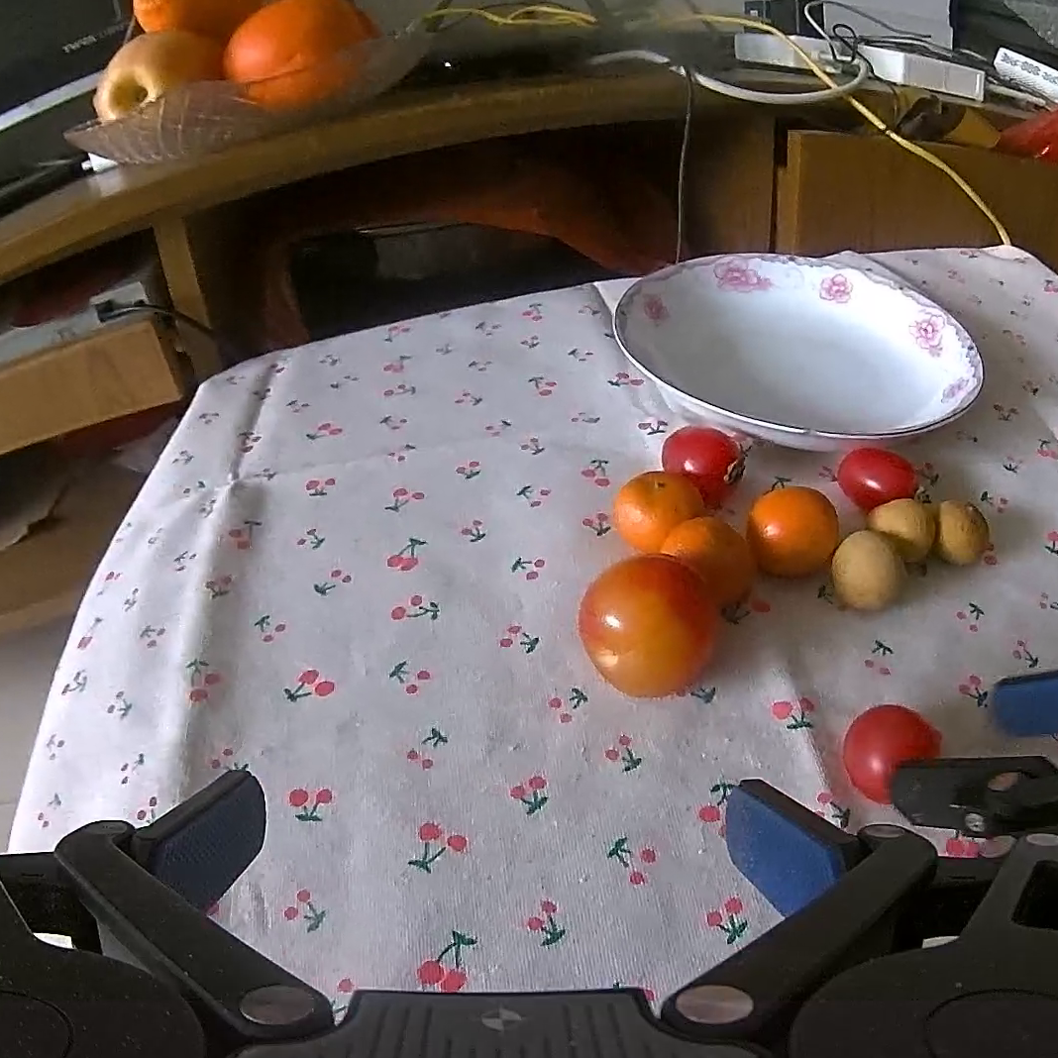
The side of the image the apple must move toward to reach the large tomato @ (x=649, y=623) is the right.
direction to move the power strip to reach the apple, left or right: left
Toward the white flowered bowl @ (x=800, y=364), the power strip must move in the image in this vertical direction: down.
